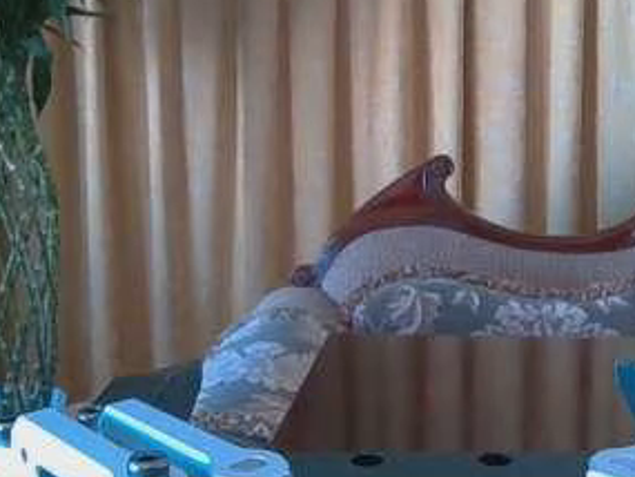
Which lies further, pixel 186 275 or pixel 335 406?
pixel 186 275

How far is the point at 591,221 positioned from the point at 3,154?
1586 millimetres

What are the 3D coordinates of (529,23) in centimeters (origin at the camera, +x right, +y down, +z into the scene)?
(60.5, -61.4, 243.7)

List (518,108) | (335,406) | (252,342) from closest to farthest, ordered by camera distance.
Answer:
(335,406) → (252,342) → (518,108)

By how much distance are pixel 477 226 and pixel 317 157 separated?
0.74 m

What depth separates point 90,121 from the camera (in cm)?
265.4

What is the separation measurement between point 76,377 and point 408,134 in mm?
1274

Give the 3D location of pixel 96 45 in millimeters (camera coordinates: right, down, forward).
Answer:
(-655, -578, 2620)

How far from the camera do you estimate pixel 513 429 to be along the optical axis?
639mm

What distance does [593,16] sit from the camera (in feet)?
7.91

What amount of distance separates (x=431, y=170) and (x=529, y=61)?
670mm

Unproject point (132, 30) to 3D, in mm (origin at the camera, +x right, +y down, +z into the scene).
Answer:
(-547, -622, 2604)

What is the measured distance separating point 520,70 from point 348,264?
859 millimetres

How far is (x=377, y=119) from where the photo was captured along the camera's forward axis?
254.9 centimetres

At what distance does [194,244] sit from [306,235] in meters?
0.34

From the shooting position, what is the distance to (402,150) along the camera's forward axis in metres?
2.55

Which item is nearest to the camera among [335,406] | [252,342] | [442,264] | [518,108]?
[335,406]

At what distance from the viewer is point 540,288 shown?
182.2 cm

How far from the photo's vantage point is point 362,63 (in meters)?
2.54

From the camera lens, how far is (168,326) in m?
2.72

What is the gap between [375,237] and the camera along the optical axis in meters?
2.01

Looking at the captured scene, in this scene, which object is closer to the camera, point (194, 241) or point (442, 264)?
point (442, 264)

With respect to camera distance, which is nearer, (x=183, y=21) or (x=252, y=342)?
(x=252, y=342)
